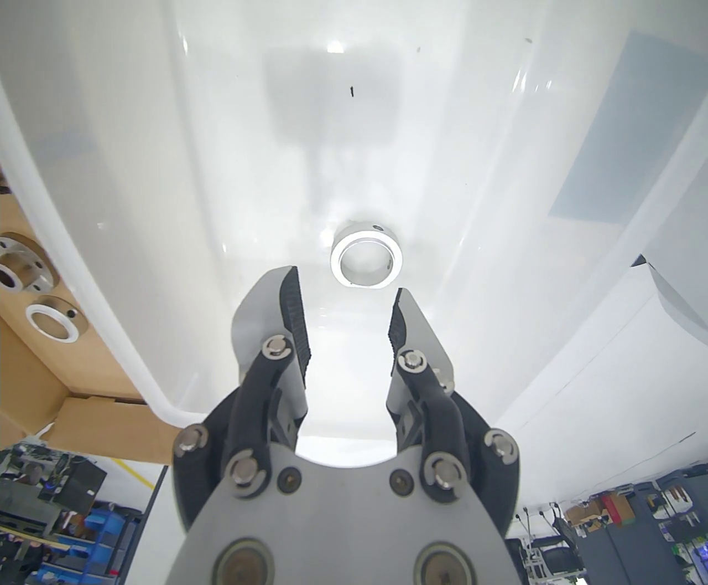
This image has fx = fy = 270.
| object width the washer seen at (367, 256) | 4.7 centimeters. |
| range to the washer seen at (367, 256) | 18.7 centimeters. |
